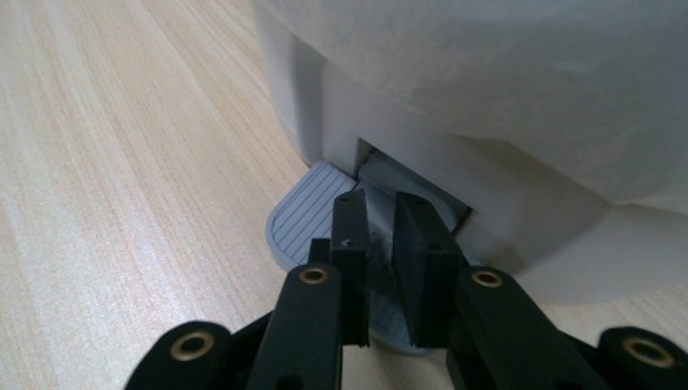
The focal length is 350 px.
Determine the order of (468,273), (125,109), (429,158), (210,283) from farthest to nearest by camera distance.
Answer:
(125,109)
(210,283)
(429,158)
(468,273)

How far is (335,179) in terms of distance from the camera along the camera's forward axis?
12.4cm

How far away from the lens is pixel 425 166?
9.8 centimetres

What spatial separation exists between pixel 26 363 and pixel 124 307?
0.089 ft

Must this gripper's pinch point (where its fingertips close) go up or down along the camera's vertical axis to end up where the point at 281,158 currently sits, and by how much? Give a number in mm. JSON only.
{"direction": "up", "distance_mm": 21}

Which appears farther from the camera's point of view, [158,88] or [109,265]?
[158,88]

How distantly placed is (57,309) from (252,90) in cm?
10.7

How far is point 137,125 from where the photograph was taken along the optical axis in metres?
0.14

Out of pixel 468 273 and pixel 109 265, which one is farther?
pixel 109 265

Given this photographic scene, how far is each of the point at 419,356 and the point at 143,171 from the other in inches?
4.63

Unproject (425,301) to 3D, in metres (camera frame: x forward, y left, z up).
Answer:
(0.072, -0.017, -0.022)

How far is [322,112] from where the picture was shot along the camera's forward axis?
4.16 inches

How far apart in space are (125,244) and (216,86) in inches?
3.02

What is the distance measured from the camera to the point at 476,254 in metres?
0.10

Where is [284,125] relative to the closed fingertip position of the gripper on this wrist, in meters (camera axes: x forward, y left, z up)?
(0.019, 0.031, 0.032)

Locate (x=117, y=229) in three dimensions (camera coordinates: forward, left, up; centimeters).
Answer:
(12.2, 7.8, -1.2)

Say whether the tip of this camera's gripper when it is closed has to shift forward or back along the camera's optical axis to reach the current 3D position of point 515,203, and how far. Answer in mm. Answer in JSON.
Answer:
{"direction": "back", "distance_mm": 31}

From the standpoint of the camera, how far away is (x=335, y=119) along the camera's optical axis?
106 millimetres

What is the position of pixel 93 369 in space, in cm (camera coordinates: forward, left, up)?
(10.1, 7.2, -5.0)

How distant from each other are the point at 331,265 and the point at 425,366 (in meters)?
0.06

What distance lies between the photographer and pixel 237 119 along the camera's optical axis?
14.8cm

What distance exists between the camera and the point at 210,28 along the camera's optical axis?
0.17 metres

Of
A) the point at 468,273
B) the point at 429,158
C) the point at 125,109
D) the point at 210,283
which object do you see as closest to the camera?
the point at 468,273

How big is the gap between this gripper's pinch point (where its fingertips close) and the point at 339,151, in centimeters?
2.4

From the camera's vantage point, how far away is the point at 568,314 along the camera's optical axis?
11.9cm
